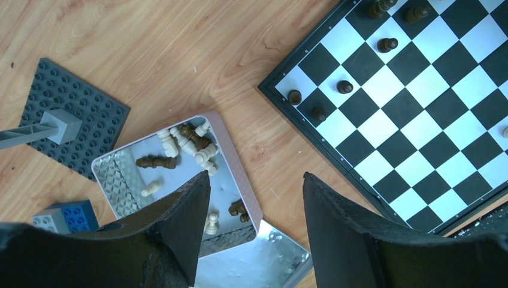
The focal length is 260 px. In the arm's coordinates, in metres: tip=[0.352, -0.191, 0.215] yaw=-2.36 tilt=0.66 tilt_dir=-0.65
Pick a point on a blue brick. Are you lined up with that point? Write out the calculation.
Blue brick: pixel (75, 216)
Where the gripper would land if lowered straight down: (272, 123)
Offset right in the picture ≈ -0.291 m
Offset up in the picture ≈ -0.144 m
Picture right, in the arm's axes = (cos(yaw), sin(yaw)) = (cos(-2.36), sin(-2.36)) = (-0.710, -0.704)
Picture up, in the arm's axes = (-sin(yaw), cos(yaw)) = (0.704, -0.710)
Move = offset right · picture right + offset up · picture up = -0.291 · (-0.710, -0.704) + (-0.144) · (0.704, -0.710) = (0.105, 0.307) m
Target = tip + move = (0.352, -0.191) + (0.105, 0.307) = (0.457, 0.116) m
Distance to move = √(0.105² + 0.307²) = 0.324 m
Lined up (within 0.02 m)? 0.324 ≥ 0.02, so no
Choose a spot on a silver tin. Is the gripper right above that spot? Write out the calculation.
Silver tin: pixel (235, 162)
Where the gripper would land if lowered straight down: (272, 123)
Offset right in the picture ≈ -0.045 m
Offset up in the picture ≈ -0.045 m
Picture right, in the arm's axes = (cos(yaw), sin(yaw)) = (cos(-2.36), sin(-2.36)) = (-0.710, -0.704)
Picture up, in the arm's axes = (-sin(yaw), cos(yaw)) = (0.704, -0.710)
Move = offset right · picture right + offset up · picture up = -0.045 · (-0.710, -0.704) + (-0.045) · (0.704, -0.710) = (0.000, 0.064) m
Target = tip + move = (0.352, -0.191) + (0.000, 0.064) = (0.352, -0.127) m
Distance to move = √(0.000² + 0.064²) = 0.064 m
Lined up (within 0.02 m)? 0.064 ≥ 0.02, so no
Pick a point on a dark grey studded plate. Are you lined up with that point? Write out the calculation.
Dark grey studded plate: pixel (90, 138)
Where the gripper would land if lowered straight down: (272, 123)
Offset right in the picture ≈ -0.254 m
Offset up in the picture ≈ -0.024 m
Picture right, in the arm's axes = (cos(yaw), sin(yaw)) = (cos(-2.36), sin(-2.36)) = (-0.710, -0.704)
Picture up, in the arm's axes = (-sin(yaw), cos(yaw)) = (0.704, -0.710)
Move = offset right · picture right + offset up · picture up = -0.254 · (-0.710, -0.704) + (-0.024) · (0.704, -0.710) = (0.163, 0.196) m
Target = tip + move = (0.352, -0.191) + (0.163, 0.196) = (0.515, 0.005) m
Distance to move = √(0.163² + 0.196²) = 0.255 m
Lined up (within 0.02 m)? 0.255 ≥ 0.02, so no
